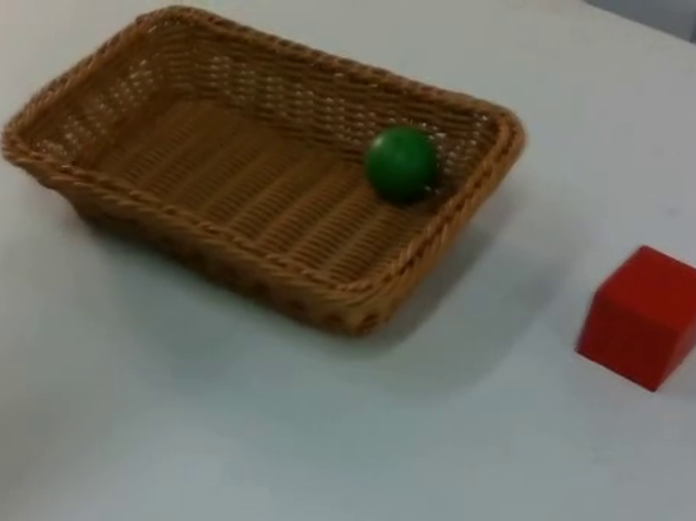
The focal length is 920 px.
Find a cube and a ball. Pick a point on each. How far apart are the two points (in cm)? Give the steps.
Cube: pixel (648, 318), depth: about 47.6 cm
Ball: pixel (400, 161), depth: about 57.0 cm
Difference across the image: about 15.1 cm
Depth difference = 57.0 - 47.6 = 9.4 cm
Straight-line distance = sqrt(difference across the image^2 + depth difference^2) = sqrt(15.1^2 + 9.4^2) = 17.8 cm
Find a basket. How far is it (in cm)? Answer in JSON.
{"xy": [216, 169], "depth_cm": 63.7}
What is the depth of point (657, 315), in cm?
47.6
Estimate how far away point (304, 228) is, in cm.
59.1
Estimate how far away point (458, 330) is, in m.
0.543
